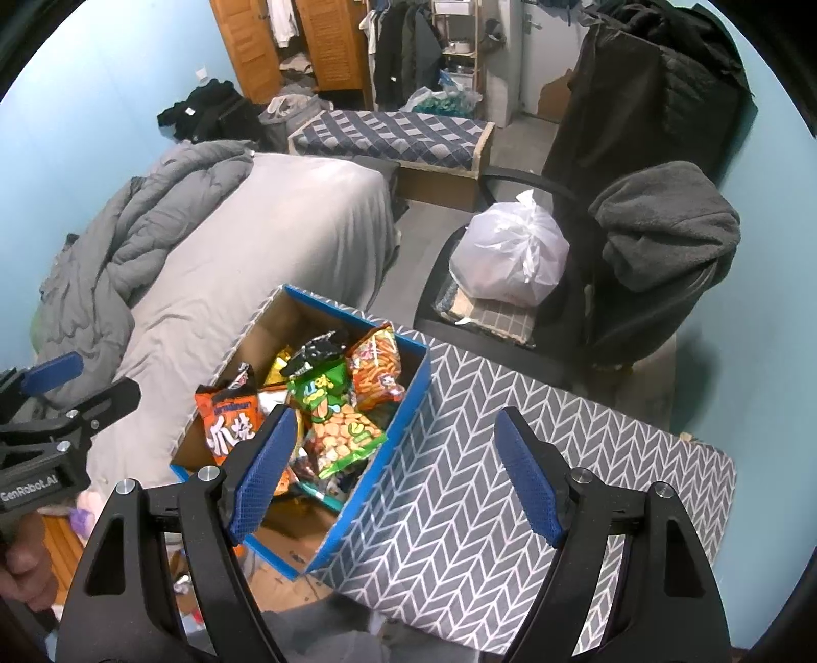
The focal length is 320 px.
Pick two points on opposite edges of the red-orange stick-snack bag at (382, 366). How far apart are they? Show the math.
Actual span ≈ 5.9 cm
Endpoints: (349, 374), (400, 363)
Span in the image = sqrt((400 - 349)^2 + (374 - 363)^2) = 52 px
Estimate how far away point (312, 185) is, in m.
1.11
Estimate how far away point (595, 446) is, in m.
0.36
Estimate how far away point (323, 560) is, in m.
0.31
